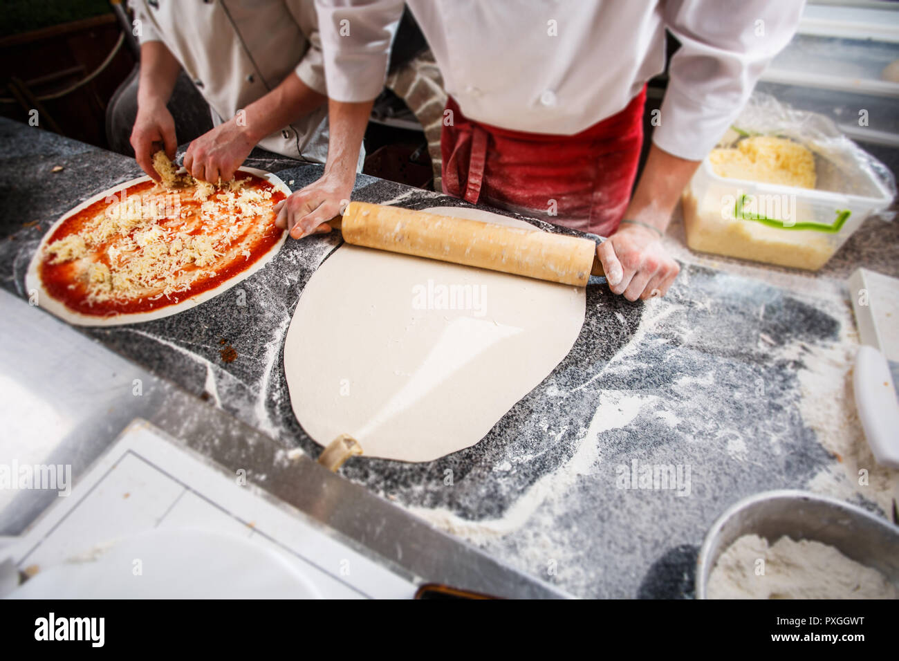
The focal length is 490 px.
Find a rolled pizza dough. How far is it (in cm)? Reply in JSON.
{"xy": [422, 347], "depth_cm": 51.4}
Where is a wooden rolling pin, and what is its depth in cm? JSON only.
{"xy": [472, 243], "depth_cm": 56.9}
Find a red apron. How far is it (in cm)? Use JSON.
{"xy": [547, 168], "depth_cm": 67.1}
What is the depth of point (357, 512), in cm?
38.7
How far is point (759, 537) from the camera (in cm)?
39.2
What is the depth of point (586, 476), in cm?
43.2
